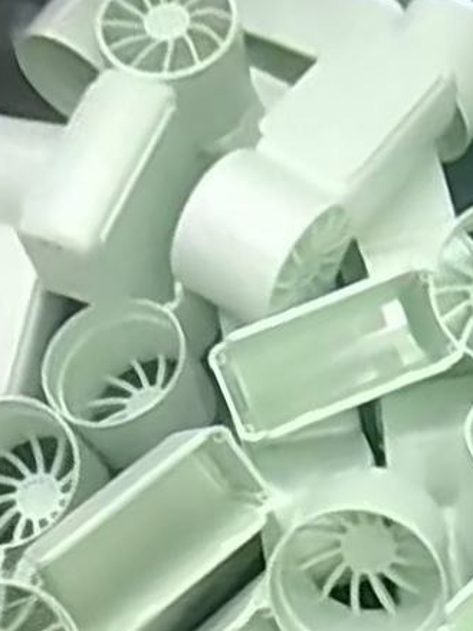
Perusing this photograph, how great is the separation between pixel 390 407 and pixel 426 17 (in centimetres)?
13.2

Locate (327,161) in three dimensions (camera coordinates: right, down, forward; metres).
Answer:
(0.025, -0.042, 0.324)

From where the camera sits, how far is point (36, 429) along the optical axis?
1.064ft

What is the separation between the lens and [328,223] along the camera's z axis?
0.956ft

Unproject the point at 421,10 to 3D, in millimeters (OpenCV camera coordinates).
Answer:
(57, -91, 359)

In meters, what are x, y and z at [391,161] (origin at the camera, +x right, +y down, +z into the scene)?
(0.042, -0.041, 0.312)

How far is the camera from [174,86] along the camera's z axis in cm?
31.6

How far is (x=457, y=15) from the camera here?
35.1 centimetres

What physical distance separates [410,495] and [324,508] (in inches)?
0.96

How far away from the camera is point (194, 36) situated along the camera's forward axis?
1.079ft

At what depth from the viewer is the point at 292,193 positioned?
0.315 m

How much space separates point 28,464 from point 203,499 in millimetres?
67

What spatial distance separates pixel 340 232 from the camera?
11.87 inches

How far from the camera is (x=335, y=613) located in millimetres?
276

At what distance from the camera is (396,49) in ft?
1.148

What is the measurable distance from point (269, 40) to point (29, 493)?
15.0 cm
